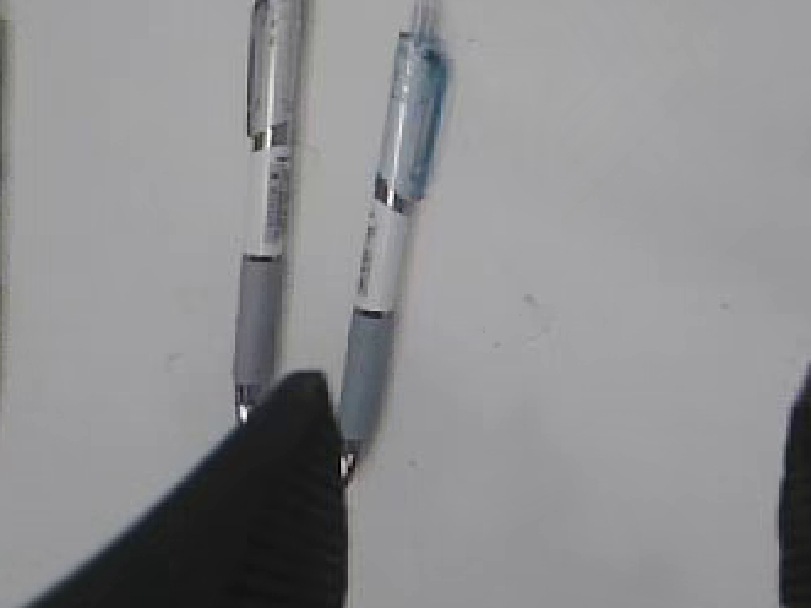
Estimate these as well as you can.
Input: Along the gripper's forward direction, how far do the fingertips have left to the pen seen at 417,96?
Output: About 229 mm.
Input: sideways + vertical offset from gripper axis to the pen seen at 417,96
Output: 36 mm to the left, then 59 mm down.
